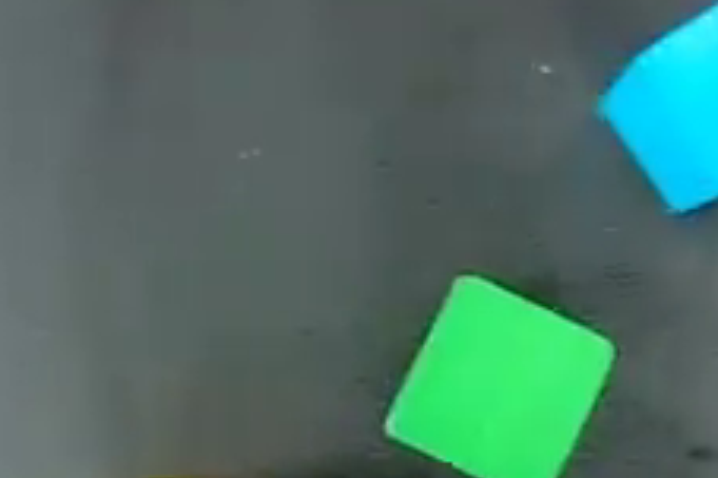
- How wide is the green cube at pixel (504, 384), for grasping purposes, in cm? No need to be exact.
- 3 centimetres
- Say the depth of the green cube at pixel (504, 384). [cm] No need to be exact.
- 11 centimetres
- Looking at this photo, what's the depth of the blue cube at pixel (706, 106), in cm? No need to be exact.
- 10 centimetres
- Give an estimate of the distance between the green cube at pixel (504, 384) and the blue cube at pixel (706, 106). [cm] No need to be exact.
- 6 centimetres
